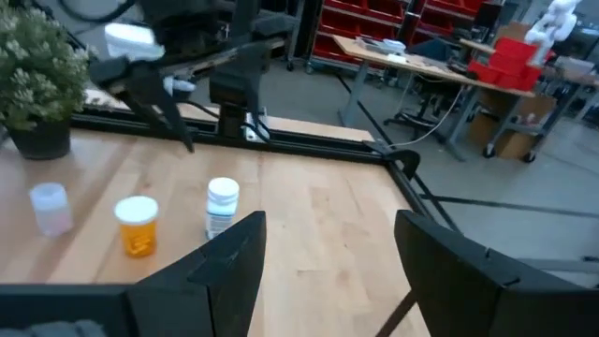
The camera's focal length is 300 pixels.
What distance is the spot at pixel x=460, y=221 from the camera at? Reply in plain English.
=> 210.8 cm from the camera.
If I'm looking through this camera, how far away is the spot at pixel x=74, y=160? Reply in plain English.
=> The depth is 49.4 cm.
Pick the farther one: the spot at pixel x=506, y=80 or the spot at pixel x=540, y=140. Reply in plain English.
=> It's the spot at pixel x=540, y=140.
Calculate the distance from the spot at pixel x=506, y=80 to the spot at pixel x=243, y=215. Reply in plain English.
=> Somewhere around 288.9 cm.
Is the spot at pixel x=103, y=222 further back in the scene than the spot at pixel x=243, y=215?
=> No.
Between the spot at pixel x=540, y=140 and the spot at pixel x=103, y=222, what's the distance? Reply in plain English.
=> 394.5 cm or so.
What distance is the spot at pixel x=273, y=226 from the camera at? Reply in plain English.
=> Looks like 47.2 cm.
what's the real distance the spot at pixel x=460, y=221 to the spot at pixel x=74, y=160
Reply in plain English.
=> Somewhere around 222.8 cm.
